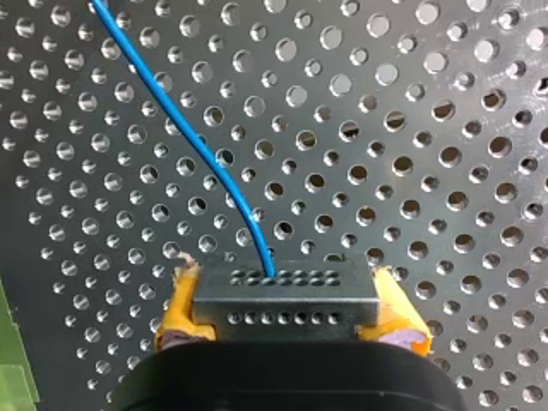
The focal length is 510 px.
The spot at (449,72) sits 22 centimetres from the camera.
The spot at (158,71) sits 24 centimetres from the camera.
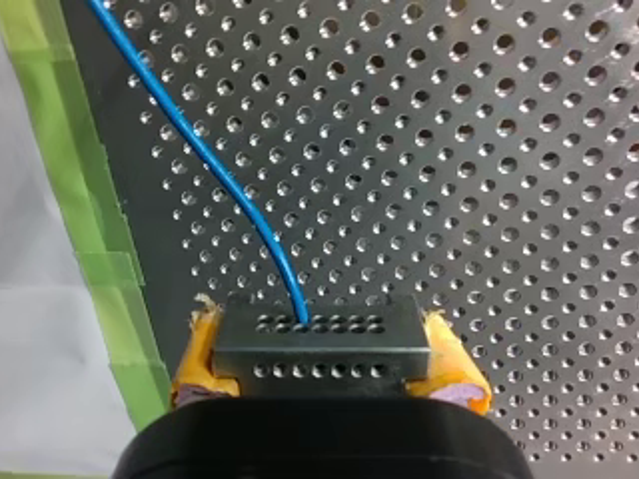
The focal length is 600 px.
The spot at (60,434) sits 49 centimetres from the camera.
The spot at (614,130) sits 30 centimetres from the camera.
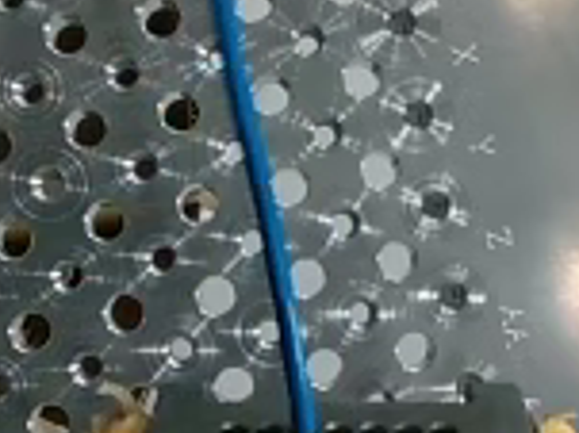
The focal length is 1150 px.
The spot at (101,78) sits 25 centimetres from the camera.
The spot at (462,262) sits 25 centimetres from the camera.
